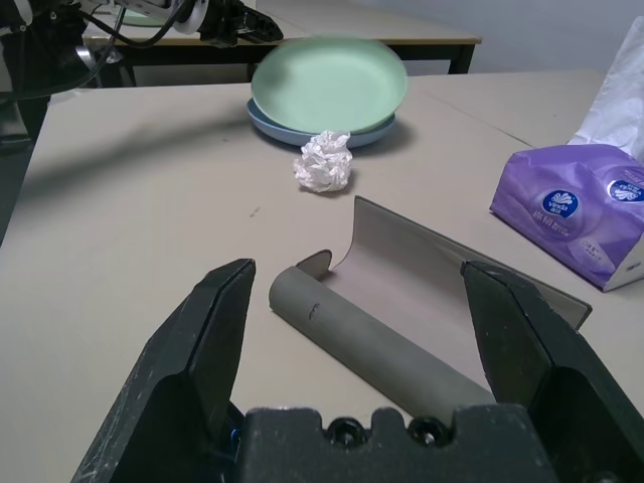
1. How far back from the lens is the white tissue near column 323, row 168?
~37.0 cm.
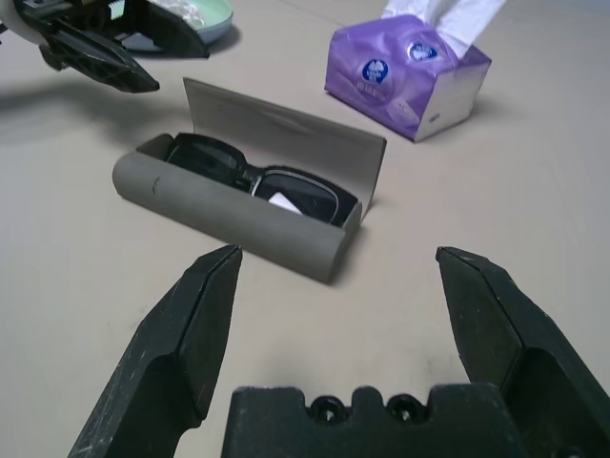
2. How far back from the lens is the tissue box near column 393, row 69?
~32.2 cm.
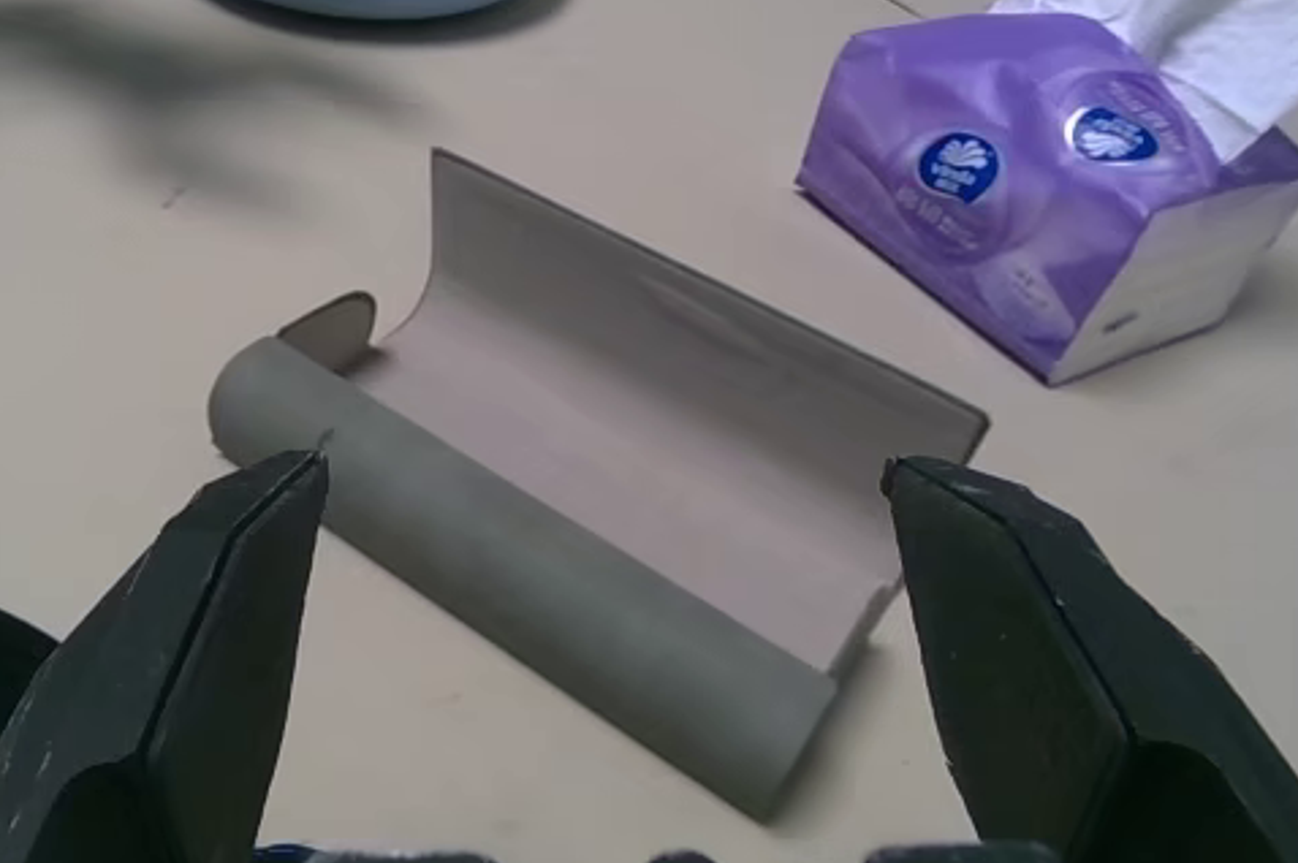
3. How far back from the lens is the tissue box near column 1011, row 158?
~31.7 cm.
